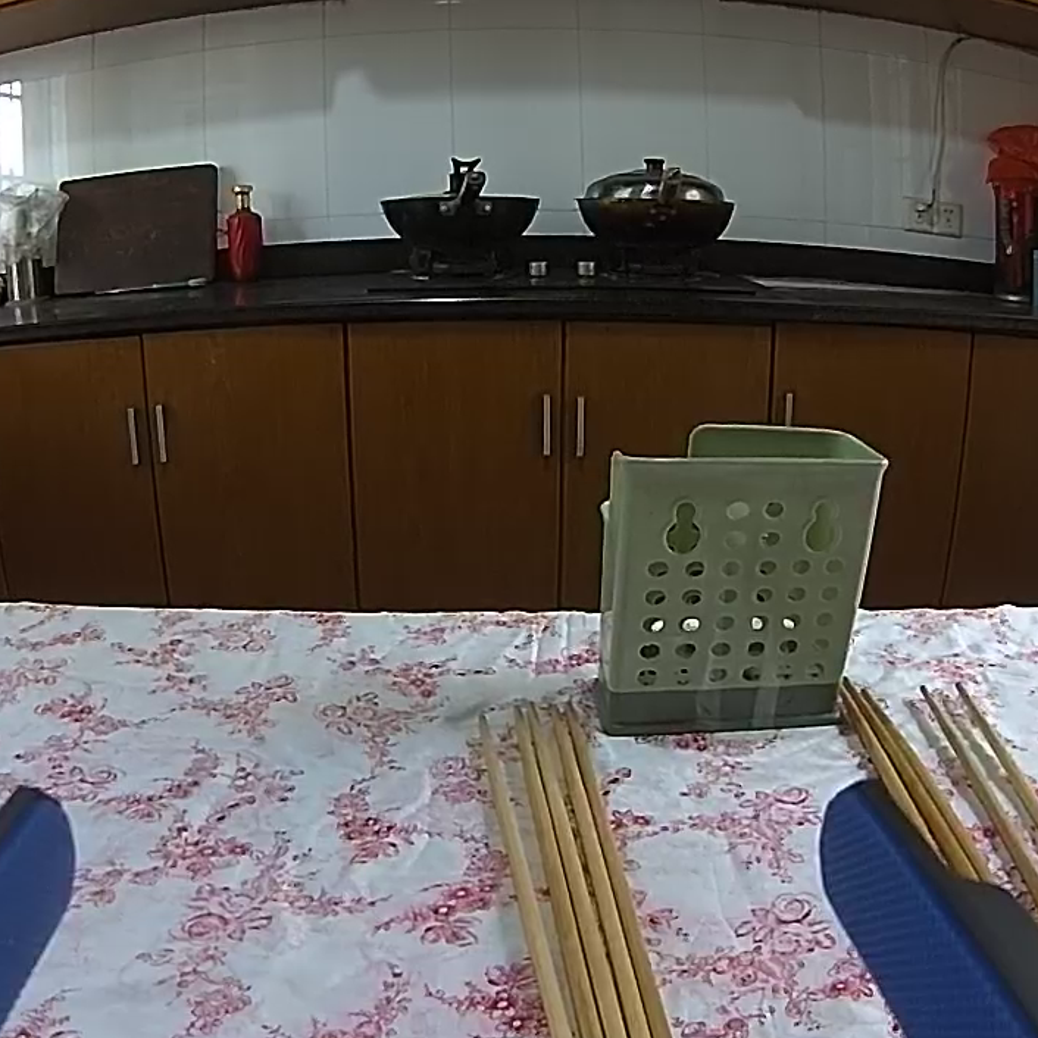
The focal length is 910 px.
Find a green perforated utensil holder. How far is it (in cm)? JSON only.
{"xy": [738, 538], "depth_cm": 39.4}
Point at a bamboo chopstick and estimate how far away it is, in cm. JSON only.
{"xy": [485, 744], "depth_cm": 41.4}
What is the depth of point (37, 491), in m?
1.61
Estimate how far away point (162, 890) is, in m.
0.32
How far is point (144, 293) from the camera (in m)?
1.85
